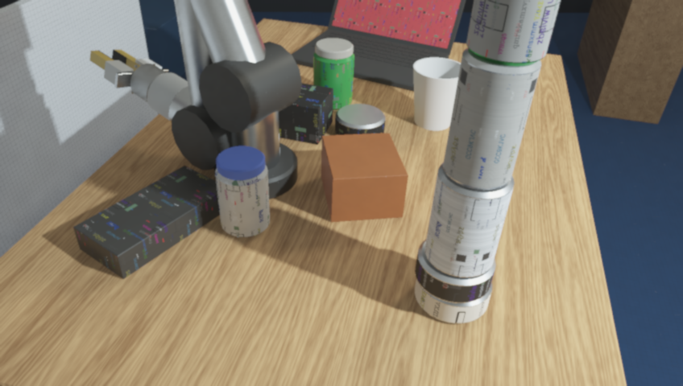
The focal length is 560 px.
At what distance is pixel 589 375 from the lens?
0.574 metres

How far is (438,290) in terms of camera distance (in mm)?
593

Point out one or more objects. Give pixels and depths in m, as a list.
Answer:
- can (465,226): 0.539 m
- jar (242,190): 0.677 m
- box (362,177): 0.723 m

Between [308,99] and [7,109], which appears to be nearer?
[308,99]

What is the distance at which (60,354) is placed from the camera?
0.570 meters

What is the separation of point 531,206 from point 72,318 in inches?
24.13

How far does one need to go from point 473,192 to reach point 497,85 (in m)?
0.108

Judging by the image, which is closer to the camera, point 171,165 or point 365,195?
point 365,195

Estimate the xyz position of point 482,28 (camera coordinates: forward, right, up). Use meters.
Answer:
(0.446, 0.112, 0.132)

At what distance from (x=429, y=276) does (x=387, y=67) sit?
0.670 m

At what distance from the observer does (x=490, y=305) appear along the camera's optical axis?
0.647 metres

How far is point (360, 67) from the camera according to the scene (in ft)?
3.788

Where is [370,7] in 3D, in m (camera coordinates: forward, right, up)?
(1.297, 0.068, 0.432)

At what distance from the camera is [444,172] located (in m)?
0.543

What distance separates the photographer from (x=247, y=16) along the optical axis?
702mm

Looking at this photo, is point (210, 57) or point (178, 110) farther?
point (178, 110)

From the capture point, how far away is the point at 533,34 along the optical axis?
0.434 metres

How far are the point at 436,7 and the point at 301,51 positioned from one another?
320 millimetres
